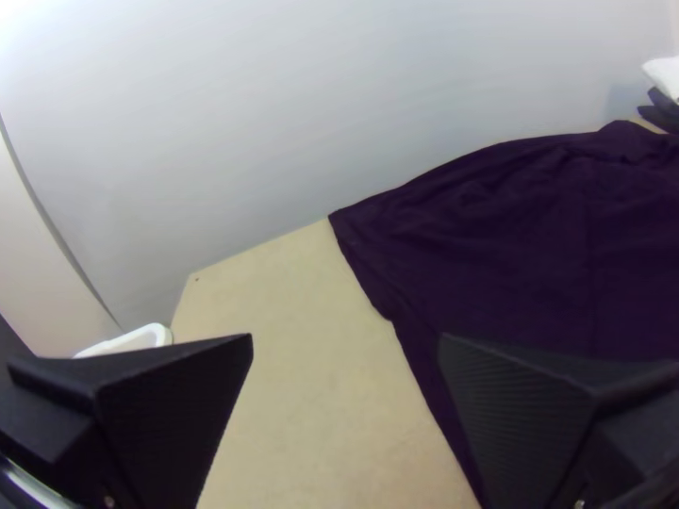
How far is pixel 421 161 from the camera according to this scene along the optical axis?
59.5 centimetres

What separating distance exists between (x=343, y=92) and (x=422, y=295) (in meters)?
0.40

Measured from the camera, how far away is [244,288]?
41.2 centimetres

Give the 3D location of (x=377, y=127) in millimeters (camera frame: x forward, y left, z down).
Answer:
(555, -68, -230)

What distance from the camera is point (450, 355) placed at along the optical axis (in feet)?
0.32

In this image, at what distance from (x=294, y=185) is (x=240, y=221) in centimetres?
13.1

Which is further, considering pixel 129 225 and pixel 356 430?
pixel 129 225

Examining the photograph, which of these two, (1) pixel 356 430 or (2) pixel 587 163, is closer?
(1) pixel 356 430

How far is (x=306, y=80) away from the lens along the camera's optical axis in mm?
500

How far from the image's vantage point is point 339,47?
476 mm

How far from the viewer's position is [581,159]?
1.110 feet

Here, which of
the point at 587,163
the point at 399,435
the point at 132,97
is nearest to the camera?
the point at 399,435

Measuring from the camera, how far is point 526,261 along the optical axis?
26.5 cm

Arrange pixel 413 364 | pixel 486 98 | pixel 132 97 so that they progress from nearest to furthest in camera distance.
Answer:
pixel 413 364
pixel 132 97
pixel 486 98

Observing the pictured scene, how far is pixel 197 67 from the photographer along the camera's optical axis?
1.505 ft

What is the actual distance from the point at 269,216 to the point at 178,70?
333 millimetres

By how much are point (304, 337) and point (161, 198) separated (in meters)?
0.45

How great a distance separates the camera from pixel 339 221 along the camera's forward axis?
460 millimetres

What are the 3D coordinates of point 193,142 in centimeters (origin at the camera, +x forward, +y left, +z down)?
(52.5, 26.4, -20.4)

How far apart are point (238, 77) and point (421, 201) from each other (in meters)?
0.37

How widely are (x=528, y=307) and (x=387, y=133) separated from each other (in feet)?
1.42

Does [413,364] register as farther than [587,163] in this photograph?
No

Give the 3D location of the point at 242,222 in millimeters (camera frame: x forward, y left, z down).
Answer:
(617, 189, -62)
